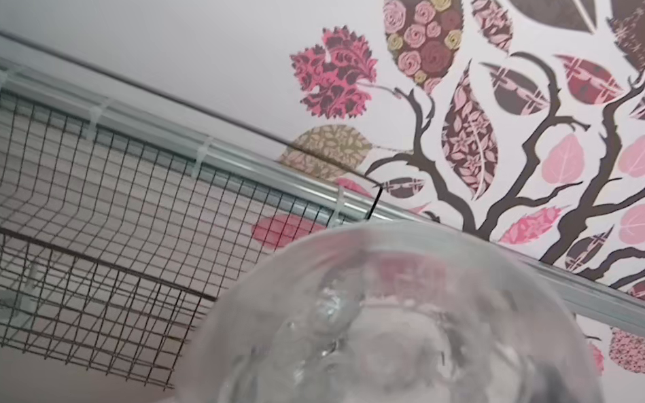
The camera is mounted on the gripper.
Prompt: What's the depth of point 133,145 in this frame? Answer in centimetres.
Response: 43.9 centimetres

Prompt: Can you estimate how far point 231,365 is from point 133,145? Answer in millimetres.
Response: 384 millimetres

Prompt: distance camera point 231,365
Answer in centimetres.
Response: 9.5 centimetres

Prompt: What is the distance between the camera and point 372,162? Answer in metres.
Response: 0.469 metres

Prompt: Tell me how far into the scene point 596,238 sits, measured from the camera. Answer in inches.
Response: 19.9 inches

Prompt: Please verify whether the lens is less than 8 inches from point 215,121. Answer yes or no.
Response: no

